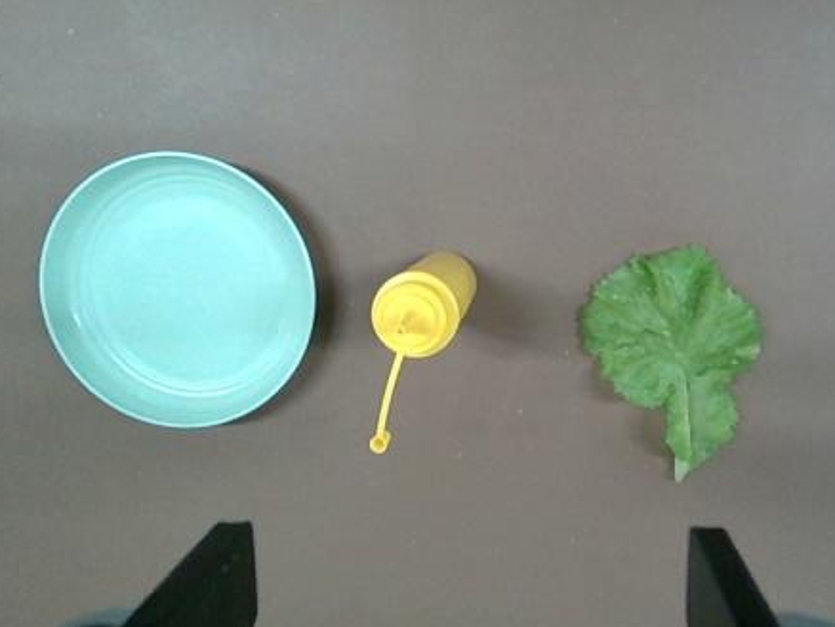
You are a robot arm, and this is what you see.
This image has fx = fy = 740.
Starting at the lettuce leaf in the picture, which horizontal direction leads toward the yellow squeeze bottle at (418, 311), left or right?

left

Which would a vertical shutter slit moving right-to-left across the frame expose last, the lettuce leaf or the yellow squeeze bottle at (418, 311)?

the yellow squeeze bottle

